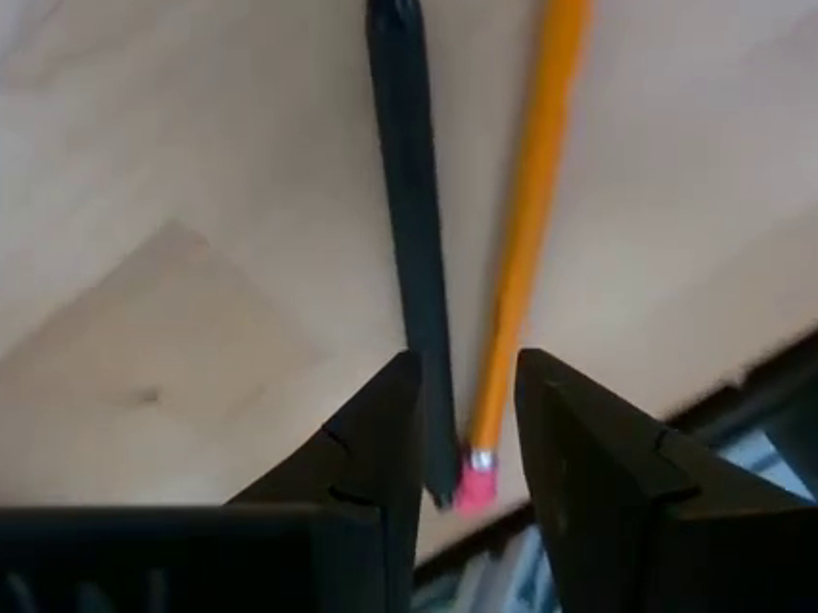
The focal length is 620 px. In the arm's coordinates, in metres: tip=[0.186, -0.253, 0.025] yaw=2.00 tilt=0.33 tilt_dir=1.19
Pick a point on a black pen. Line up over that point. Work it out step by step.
Black pen: at (410, 211)
Going straight down, the gripper lands at: (416, 272)
Gap right in the image ≈ -0.001 m
Gap up in the image ≈ 0.016 m
Image right, in the arm's axes = (cos(yaw), sin(yaw)) = (cos(2.00), sin(2.00)) = (-0.416, 0.909)
Image up, in the arm's axes = (-sin(yaw), cos(yaw)) = (-0.909, -0.416)
Move = gap right · image right + gap up · image up = -0.001 · (-0.416, 0.909) + 0.016 · (-0.909, -0.416) = (-0.014, -0.008) m
New position = tip + move = (0.186, -0.253) + (-0.014, -0.008) = (0.172, -0.261) m
Distance to move = √((-0.014)² + (-0.008)²) = 0.016 m
Already lined up (within 0.02 m)? 0.016 < 0.02, so yes
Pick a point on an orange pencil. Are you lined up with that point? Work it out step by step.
Orange pencil: at (535, 173)
Going straight down, the gripper lands at: (416, 272)
Gap right in the image ≈ 0.025 m
Gap up in the image ≈ 0.023 m
Image right, in the arm's axes = (cos(yaw), sin(yaw)) = (cos(2.00), sin(2.00)) = (-0.416, 0.909)
Image up, in the arm's axes = (-sin(yaw), cos(yaw)) = (-0.909, -0.416)
Move = gap right · image right + gap up · image up = 0.025 · (-0.416, 0.909) + 0.023 · (-0.909, -0.416) = (-0.031, 0.013) m
New position = tip + move = (0.186, -0.253) + (-0.031, 0.013) = (0.155, -0.240) m
Distance to move = √((-0.031)² + 0.013²) = 0.034 m
Lined up (within 0.02 m)? 0.034 ≥ 0.02, so no
